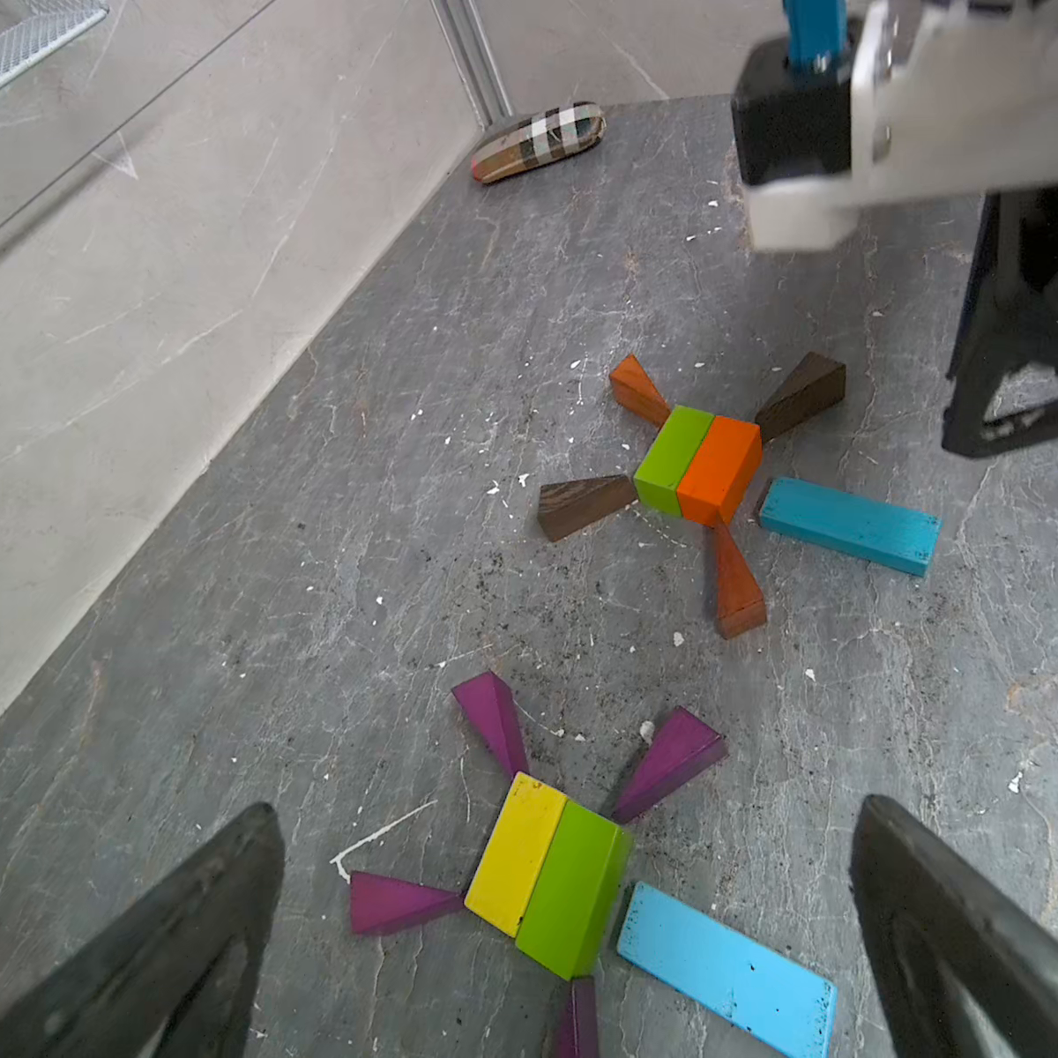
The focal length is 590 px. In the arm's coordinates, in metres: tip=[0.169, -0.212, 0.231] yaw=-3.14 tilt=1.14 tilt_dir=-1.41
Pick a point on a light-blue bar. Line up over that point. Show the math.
Light-blue bar: at (728, 972)
Where the gripper would land: (724, 925)
Error right in the image ≈ 0.000 m
Error up in the image ≈ -0.015 m
Image right, in the arm's axes = (cos(yaw), sin(yaw)) = (cos(-3.14), sin(-3.14)) = (-1.000, -0.002)
Image up, in the arm's axes = (-sin(yaw), cos(yaw)) = (0.002, -1.000)
Move = error right × image right + error up × image up = 0.000 × (-1.000, -0.002) + (-0.015) × (0.002, -1.000) = (0.000, 0.015) m
Target = tip + move = (0.169, -0.212) + (0.000, 0.015) = (0.169, -0.197) m
Distance to move = √(0.000² + 0.015²) = 0.015 m
Lined up before moving (within 0.02 m)? 0.015 < 0.02, so yes
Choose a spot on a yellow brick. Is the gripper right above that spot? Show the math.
Yellow brick: at (517, 857)
Where the gripper would land: (724, 925)
Error right in the image ≈ -0.089 m
Error up in the image ≈ 0.025 m
Image right, in the arm's axes = (cos(yaw), sin(yaw)) = (cos(-3.14), sin(-3.14)) = (-1.000, -0.002)
Image up, in the arm's axes = (-sin(yaw), cos(yaw)) = (0.002, -1.000)
Move = error right × image right + error up × image up = -0.089 × (-1.000, -0.002) + 0.025 × (0.002, -1.000) = (0.089, -0.025) m
Target = tip + move = (0.169, -0.212) + (0.089, -0.025) = (0.258, -0.237) m
Distance to move = √(0.089² + (-0.025)²) = 0.092 m
Lined up (within 0.02 m)? 0.092 ≥ 0.02, so no
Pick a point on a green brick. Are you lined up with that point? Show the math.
Green brick: at (574, 901)
Where the gripper would land: (724, 925)
Error right in the image ≈ -0.062 m
Error up in the image ≈ 0.008 m
Image right, in the arm's axes = (cos(yaw), sin(yaw)) = (cos(-3.14), sin(-3.14)) = (-1.000, -0.002)
Image up, in the arm's axes = (-sin(yaw), cos(yaw)) = (0.002, -1.000)
Move = error right × image right + error up × image up = -0.062 × (-1.000, -0.002) + 0.008 × (0.002, -1.000) = (0.062, -0.008) m
Target = tip + move = (0.169, -0.212) + (0.062, -0.008) = (0.231, -0.220) m
Distance to move = √(0.062² + (-0.008)²) = 0.063 m
Lined up (within 0.02 m)? 0.063 ≥ 0.02, so no
